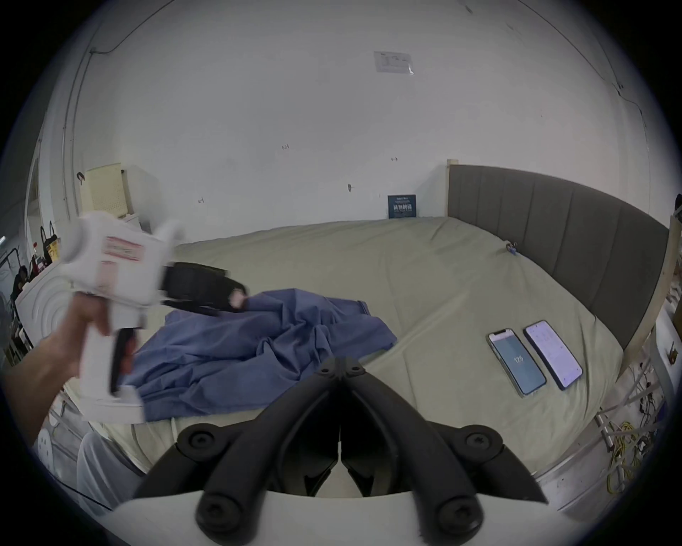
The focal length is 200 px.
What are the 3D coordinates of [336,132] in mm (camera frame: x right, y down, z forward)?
(-24, -783, 947)

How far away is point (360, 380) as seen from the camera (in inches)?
3.25

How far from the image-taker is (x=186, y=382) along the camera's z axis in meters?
0.254

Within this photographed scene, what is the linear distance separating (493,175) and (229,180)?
4.559ft

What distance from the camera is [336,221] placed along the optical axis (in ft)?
3.683

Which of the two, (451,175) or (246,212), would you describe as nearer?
(451,175)

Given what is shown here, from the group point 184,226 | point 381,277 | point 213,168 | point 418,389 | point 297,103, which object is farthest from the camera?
point 184,226

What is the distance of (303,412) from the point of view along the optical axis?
2.48 inches

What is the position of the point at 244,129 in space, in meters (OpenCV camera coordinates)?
(-0.570, -0.849, 0.902)

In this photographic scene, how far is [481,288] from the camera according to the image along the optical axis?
0.423 metres

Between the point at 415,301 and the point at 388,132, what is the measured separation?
3.308 ft

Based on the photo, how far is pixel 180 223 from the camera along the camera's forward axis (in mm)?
1147

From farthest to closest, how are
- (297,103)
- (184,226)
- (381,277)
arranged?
1. (184,226)
2. (297,103)
3. (381,277)

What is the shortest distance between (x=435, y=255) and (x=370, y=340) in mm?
401

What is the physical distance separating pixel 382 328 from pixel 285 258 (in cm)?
47.0

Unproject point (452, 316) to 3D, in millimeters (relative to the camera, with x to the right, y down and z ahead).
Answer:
(229, 88, 370)

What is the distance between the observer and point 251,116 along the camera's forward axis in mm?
868

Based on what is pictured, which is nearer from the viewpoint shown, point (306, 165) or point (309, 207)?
point (306, 165)

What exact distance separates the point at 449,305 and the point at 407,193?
0.919m

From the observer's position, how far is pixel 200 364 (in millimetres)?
289

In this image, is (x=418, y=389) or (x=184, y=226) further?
(x=184, y=226)

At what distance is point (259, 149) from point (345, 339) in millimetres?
1164

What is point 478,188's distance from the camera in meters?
0.715
